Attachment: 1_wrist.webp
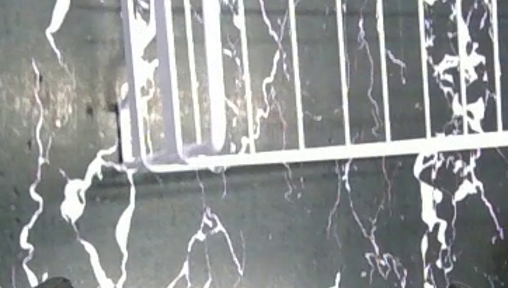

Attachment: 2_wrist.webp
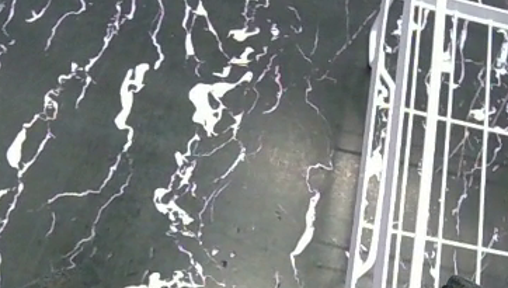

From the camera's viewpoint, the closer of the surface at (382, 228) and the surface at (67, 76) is the surface at (382, 228).
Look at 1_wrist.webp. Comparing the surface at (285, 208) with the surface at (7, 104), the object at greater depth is the surface at (285, 208).
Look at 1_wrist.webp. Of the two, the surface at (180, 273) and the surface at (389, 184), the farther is the surface at (389, 184).
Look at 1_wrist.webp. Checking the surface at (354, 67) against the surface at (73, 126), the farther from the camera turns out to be the surface at (354, 67).
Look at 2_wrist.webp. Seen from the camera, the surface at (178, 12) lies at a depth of 45.9 cm.
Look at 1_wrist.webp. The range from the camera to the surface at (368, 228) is 36.8 cm.
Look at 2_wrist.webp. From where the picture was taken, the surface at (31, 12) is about 44.1 cm away.
